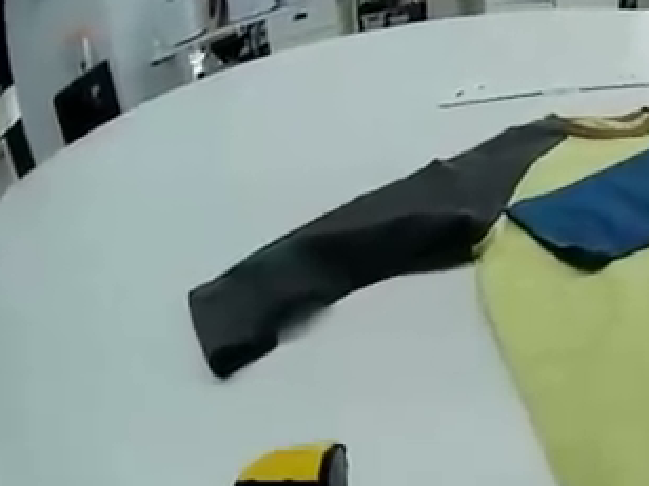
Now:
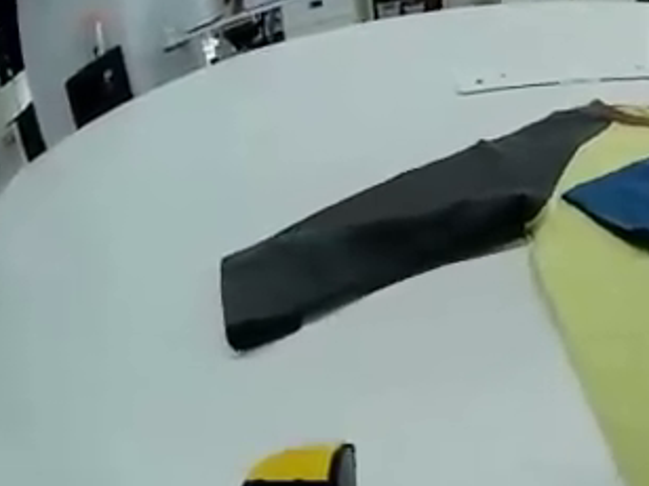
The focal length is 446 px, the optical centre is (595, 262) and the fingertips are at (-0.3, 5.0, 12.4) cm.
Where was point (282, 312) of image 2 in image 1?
[252, 337]
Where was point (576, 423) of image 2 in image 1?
[522, 445]
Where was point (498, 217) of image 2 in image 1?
[441, 237]
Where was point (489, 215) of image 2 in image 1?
[432, 234]
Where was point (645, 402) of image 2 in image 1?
[592, 422]
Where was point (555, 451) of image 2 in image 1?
[502, 473]
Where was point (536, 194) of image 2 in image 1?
[481, 215]
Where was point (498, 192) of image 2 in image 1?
[446, 210]
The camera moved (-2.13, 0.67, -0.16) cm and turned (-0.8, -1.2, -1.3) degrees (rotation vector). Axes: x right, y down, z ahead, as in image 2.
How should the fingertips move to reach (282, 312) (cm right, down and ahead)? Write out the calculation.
In image 1: (252, 337)
Lens distortion: too large to triangulate
Depth: about 21.9 cm
Right of the camera: about -18.8 cm
Down from the camera: about 3.1 cm
From the fingertips = (right, down, depth) - fingertips = (-18.8, 3.1, 21.9) - (-0.3, 5.0, 12.4) = (-18.5, -1.9, 9.5) cm
If I closed now, would that point be between the fingertips? no
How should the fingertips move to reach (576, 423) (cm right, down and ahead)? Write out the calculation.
In image 1: (522, 445)
Lens distortion: too large to triangulate
Depth: about 19.9 cm
Right of the camera: about -0.9 cm
Down from the camera: about 7.6 cm
From the fingertips = (right, down, depth) - fingertips = (-0.9, 7.6, 19.9) - (-0.3, 5.0, 12.4) = (-0.6, 2.6, 7.5) cm
If I closed now, would that point be between the fingertips? no
